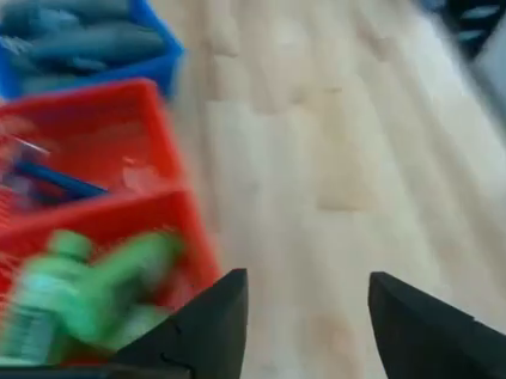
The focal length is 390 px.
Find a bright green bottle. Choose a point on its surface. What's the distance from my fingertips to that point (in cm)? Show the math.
Where the fingertips would meet: at (309, 287), depth ≈ 11.0 cm
Bright green bottle: at (128, 274), depth ≈ 26.1 cm
Forward = object depth - fingertip depth = 26.1 - 11.0 = 15.1 cm
Right of the fingertips ≈ -10.8 cm
Down from the fingertips ≈ 1.8 cm
Straight-line distance = √(forward² + right² + down²) = √(15.1² + (-10.8)² + 1.8²) = 18.7 cm
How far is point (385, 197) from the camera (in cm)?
36.7
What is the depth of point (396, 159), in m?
0.394
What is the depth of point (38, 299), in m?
0.233
